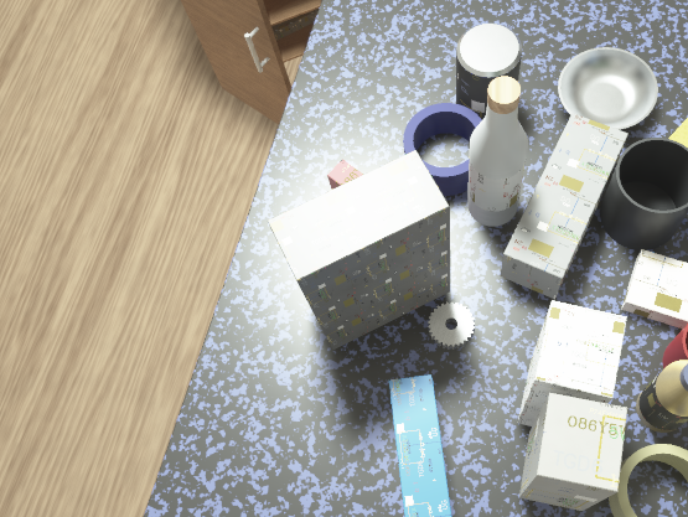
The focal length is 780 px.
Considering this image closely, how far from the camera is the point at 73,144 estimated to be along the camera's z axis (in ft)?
6.819

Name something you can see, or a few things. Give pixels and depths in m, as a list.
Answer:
- box (562, 205): 0.839 m
- bottle (677, 394): 0.696 m

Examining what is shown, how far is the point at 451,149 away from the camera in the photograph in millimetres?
959

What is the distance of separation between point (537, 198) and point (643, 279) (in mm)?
147

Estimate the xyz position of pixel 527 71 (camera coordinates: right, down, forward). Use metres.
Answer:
(0.235, -0.239, 0.988)

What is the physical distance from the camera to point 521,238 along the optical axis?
83.0cm

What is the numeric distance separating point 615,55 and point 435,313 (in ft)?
1.313

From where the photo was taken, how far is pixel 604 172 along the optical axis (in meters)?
0.847

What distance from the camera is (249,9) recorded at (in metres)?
1.573

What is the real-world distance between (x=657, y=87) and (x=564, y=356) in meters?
0.443

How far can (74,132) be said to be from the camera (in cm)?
209.3

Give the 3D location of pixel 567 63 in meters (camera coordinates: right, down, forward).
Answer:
(0.275, -0.240, 0.951)

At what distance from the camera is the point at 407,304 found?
33.78 inches

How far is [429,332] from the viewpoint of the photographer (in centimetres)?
86.1
